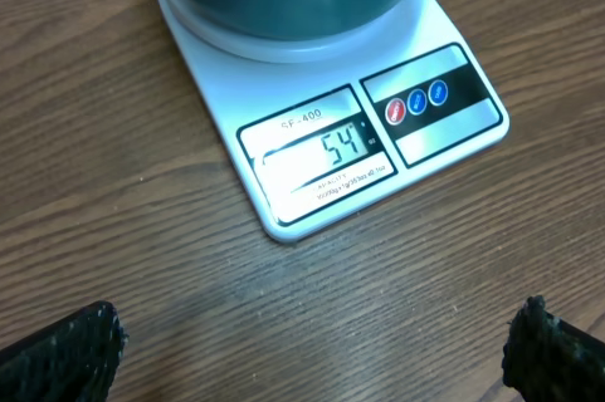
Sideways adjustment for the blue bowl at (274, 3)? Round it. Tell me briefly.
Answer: Close to 2 cm left.
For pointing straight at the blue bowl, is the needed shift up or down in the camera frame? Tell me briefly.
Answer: Go up to aim at the blue bowl.
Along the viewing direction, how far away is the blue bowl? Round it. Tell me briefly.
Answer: Depth: 16 cm.
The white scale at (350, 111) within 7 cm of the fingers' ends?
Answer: No.
